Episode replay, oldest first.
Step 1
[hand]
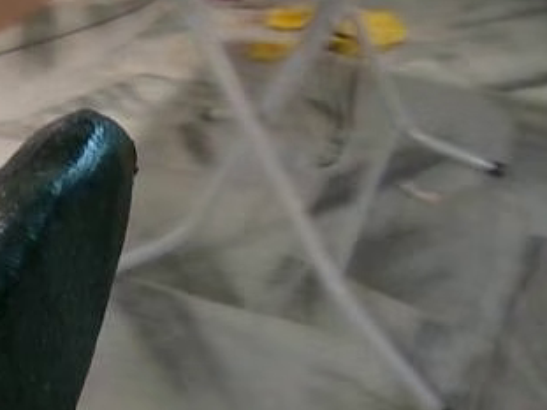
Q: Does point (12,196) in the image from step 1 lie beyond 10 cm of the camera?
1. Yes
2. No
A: 2
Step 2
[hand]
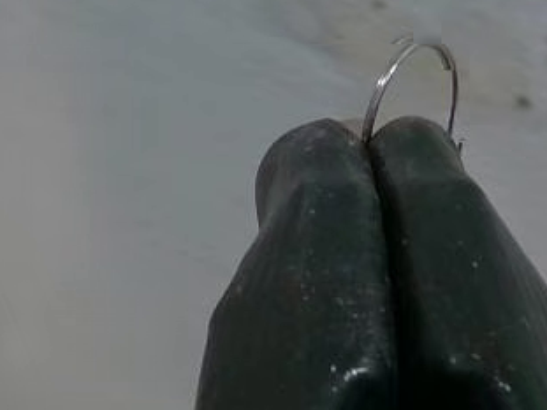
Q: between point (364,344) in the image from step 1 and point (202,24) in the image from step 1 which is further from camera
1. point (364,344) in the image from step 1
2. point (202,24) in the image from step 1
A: 1
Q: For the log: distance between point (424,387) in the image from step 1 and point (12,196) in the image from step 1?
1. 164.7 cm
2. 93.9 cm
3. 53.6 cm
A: 2
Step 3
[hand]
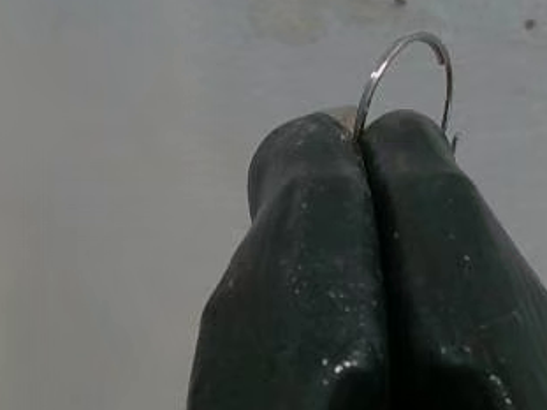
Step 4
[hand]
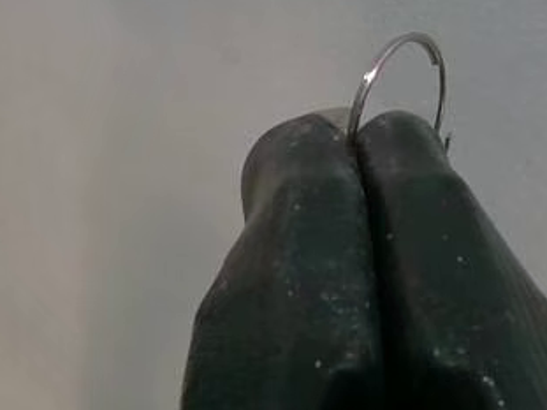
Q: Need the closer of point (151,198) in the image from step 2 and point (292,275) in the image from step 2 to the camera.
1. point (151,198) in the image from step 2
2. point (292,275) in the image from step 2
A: 2
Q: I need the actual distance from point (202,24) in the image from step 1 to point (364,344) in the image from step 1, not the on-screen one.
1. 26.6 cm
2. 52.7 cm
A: 2
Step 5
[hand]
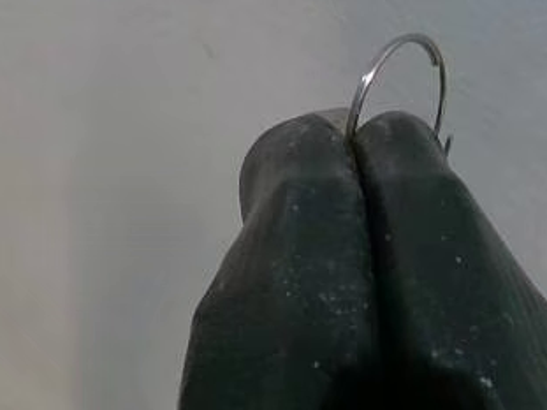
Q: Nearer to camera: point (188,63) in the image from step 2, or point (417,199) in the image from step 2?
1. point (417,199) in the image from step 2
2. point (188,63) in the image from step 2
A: 1
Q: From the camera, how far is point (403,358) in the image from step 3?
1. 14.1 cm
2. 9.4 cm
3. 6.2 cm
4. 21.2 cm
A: 3
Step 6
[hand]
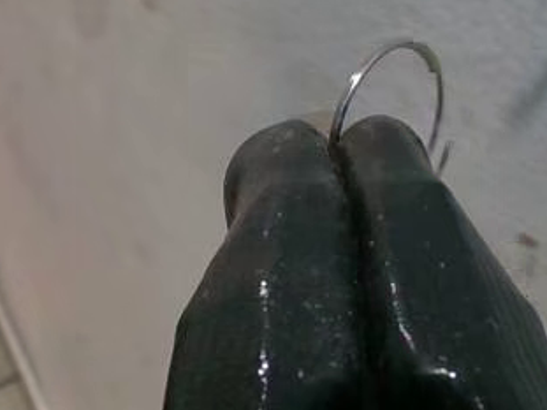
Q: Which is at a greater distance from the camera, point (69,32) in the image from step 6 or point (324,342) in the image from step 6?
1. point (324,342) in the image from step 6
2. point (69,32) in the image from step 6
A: 2
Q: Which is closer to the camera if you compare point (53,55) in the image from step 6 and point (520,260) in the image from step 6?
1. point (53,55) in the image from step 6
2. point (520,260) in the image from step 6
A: 2
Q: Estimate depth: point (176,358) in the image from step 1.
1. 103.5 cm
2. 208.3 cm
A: 1
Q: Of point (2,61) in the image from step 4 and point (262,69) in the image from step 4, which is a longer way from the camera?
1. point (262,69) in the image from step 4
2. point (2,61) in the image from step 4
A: 2
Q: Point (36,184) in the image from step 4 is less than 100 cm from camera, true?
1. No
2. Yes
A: 2
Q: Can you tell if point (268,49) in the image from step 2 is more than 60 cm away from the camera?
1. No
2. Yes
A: 1
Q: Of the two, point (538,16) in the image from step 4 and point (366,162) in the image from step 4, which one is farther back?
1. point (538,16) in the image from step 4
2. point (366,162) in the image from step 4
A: 1
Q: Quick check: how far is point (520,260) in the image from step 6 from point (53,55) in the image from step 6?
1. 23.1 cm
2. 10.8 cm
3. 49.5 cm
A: 3
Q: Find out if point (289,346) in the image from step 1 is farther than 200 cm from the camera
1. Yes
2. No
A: 2
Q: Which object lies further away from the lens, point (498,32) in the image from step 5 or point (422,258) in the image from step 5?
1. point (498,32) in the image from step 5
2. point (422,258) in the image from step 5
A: 1
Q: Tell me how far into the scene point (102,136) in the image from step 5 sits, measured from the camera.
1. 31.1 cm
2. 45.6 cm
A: 2
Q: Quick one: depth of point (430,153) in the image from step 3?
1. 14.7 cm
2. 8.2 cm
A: 2
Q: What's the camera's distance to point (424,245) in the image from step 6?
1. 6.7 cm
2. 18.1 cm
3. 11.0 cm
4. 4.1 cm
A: 1
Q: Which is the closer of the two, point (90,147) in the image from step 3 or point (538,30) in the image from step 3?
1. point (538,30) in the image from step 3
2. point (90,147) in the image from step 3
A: 1
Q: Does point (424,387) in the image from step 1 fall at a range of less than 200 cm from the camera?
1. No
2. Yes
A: 2
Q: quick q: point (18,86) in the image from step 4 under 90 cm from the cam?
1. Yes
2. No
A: 1
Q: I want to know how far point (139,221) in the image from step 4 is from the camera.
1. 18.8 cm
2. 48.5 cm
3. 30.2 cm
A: 2
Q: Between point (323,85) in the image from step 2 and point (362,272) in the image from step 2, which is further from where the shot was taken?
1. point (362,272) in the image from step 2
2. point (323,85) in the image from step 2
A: 2
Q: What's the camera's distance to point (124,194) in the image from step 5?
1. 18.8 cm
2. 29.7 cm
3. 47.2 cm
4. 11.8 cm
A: 3
